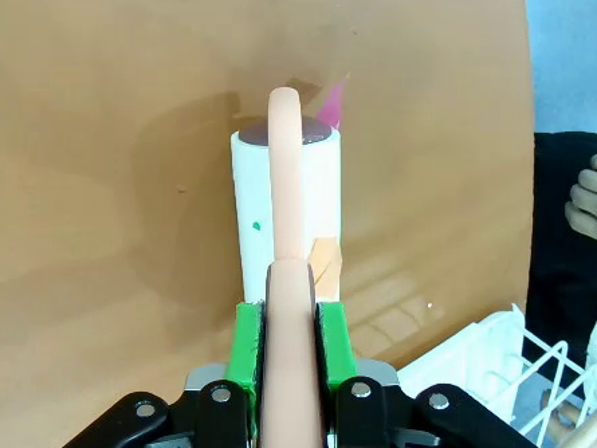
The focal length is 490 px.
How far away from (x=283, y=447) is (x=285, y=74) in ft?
0.585

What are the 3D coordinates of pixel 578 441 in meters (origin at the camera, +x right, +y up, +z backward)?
(0.182, -0.142, -0.256)

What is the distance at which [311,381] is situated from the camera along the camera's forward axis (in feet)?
0.379

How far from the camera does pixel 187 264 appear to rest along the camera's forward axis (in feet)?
0.787

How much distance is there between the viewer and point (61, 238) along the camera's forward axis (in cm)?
20.4

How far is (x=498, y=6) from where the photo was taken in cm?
28.0

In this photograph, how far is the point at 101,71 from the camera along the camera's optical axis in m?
0.188

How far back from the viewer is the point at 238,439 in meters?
0.089

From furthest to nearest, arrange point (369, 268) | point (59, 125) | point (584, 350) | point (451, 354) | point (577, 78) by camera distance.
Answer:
1. point (577, 78)
2. point (584, 350)
3. point (451, 354)
4. point (369, 268)
5. point (59, 125)

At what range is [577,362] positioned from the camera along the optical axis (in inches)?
22.48

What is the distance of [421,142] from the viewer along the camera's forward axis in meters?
0.286

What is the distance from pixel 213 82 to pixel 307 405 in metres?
0.156

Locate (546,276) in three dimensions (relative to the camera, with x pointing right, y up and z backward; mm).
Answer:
(334, -74, -596)

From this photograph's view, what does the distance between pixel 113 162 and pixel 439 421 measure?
17.2 cm

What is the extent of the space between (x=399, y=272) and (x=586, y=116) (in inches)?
71.18

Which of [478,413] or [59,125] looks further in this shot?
[59,125]

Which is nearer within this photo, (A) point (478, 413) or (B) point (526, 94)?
(A) point (478, 413)

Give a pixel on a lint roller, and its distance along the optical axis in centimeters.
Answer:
(286, 203), 15.4 centimeters
